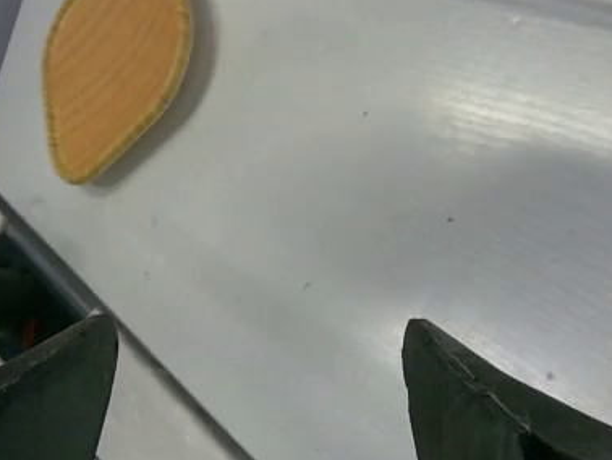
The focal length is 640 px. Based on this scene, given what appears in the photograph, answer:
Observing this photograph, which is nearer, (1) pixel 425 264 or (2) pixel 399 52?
(1) pixel 425 264

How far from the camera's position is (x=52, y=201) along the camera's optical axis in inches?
23.59

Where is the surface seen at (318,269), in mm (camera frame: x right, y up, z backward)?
(7, -23, -370)

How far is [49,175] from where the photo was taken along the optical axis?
610 mm

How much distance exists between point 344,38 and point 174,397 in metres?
0.261

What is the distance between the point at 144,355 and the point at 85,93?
0.828 feet

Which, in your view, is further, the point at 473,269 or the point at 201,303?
the point at 201,303

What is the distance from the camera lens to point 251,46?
44.0cm

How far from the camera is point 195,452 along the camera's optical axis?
40.9 cm

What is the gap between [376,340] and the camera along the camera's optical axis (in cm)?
33.6

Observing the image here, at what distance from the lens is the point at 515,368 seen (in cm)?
28.6

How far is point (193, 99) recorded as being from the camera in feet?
1.558

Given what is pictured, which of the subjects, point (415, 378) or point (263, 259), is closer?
point (415, 378)

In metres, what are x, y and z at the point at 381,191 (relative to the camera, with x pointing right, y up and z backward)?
(0.041, 0.021, -0.350)

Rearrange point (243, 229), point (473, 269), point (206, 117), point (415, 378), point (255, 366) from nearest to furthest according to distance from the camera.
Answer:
point (415, 378)
point (473, 269)
point (255, 366)
point (243, 229)
point (206, 117)

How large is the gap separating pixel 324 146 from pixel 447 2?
0.103 m

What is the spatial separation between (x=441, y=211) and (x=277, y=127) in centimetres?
13.5

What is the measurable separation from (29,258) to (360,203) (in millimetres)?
368

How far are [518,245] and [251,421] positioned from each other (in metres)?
0.192

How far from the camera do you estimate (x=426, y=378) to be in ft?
0.403

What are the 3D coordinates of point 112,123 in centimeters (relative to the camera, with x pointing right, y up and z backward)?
(-16.0, 8.8, -52.3)

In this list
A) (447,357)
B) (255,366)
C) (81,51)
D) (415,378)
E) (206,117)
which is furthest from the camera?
(81,51)

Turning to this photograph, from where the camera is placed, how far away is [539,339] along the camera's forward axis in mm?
281
